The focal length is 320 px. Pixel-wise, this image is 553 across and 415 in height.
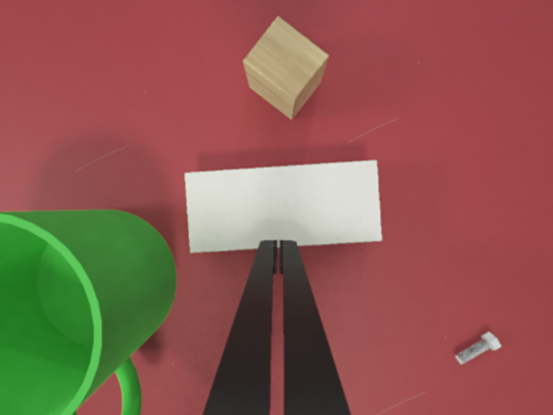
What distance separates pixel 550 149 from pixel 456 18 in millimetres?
103

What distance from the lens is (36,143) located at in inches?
8.13

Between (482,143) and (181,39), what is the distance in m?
0.20

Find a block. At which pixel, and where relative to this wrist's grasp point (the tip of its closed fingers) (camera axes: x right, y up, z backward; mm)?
(283, 205), offset (3, 19, -16)

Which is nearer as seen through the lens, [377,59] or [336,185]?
[336,185]

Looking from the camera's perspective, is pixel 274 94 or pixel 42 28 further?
pixel 42 28

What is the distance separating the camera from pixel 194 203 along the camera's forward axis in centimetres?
17.8

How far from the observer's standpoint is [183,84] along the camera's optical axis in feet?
0.67

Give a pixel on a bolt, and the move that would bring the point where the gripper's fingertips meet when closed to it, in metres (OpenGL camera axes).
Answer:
(479,348), offset (0.125, -0.069, -0.035)

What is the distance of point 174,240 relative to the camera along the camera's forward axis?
206 mm

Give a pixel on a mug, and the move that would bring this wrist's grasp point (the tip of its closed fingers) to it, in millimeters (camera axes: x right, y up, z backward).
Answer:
(61,311), offset (-138, -48, -41)

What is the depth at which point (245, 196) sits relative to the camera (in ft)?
0.58

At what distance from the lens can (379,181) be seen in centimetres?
20.4

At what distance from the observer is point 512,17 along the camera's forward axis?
203 millimetres

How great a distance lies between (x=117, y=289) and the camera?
13.4 centimetres

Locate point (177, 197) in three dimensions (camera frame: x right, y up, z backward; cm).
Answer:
(-6.4, 0.7, -20.6)

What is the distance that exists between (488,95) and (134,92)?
0.23 m

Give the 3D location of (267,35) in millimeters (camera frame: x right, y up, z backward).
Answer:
(-5, 90, -167)

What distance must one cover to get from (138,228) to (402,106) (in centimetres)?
18.0
